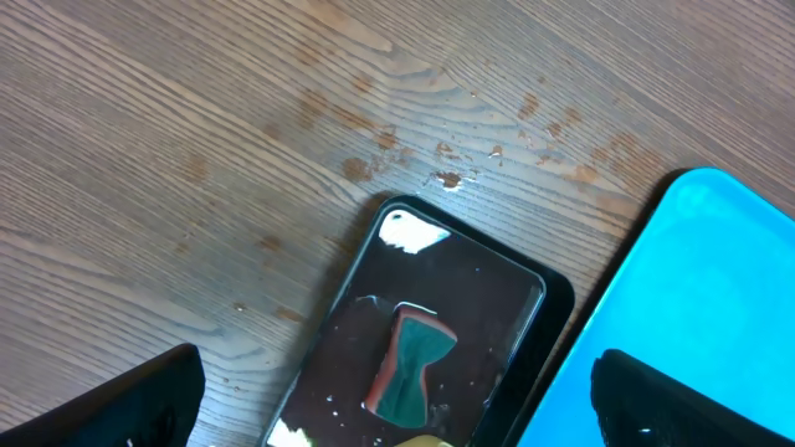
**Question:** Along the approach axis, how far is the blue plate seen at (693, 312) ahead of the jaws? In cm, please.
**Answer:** About 24.9cm.

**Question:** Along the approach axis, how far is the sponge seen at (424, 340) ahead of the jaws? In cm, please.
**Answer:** About 19.9cm.

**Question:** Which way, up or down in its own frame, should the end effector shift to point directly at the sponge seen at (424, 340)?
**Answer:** Down.

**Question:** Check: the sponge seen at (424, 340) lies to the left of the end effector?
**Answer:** Nope.

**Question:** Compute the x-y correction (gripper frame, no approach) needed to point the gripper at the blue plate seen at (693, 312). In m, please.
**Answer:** Right 0.294m, then down 0.181m.

